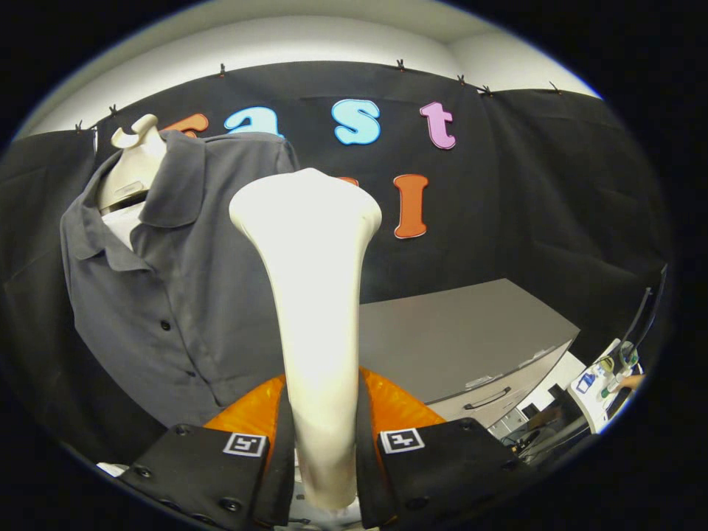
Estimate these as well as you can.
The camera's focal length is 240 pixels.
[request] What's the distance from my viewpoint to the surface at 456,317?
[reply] Around 19.9 in.
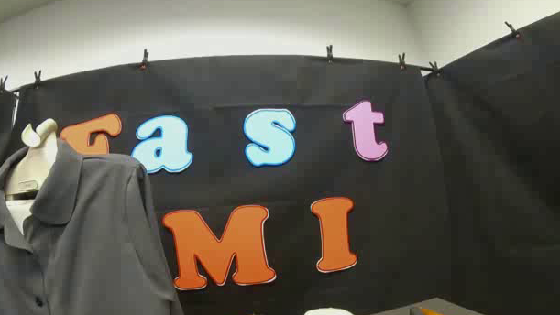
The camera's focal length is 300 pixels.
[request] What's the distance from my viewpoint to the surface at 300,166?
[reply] Around 47.2 in.
